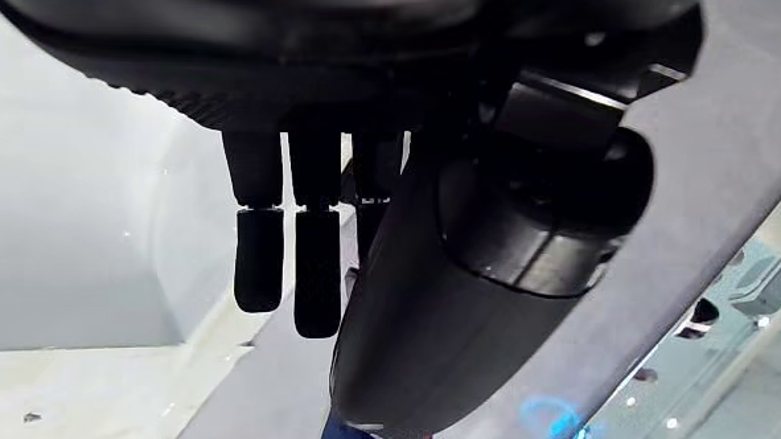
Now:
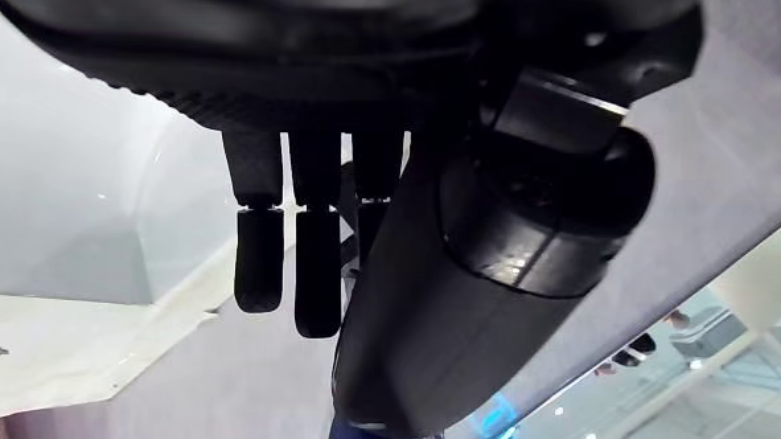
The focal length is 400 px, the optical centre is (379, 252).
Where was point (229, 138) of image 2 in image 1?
on the gripper
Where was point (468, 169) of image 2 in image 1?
on the gripper
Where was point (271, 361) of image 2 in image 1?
[313, 392]
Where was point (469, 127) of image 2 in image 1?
on the gripper
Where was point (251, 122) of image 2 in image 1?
on the gripper
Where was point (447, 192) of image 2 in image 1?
on the gripper
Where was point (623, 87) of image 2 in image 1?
on the gripper
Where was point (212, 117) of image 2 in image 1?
on the gripper
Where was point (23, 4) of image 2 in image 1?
on the gripper
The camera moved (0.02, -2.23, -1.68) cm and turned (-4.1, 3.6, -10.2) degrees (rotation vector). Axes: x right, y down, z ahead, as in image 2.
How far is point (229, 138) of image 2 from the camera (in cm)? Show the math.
Same point in image 1: it moves with the camera, so can't triangulate
Depth by eye ≈ 11.2 cm
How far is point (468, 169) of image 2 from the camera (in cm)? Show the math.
Same point in image 1: it moves with the camera, so can't triangulate
Depth by eye ≈ 4.8 cm
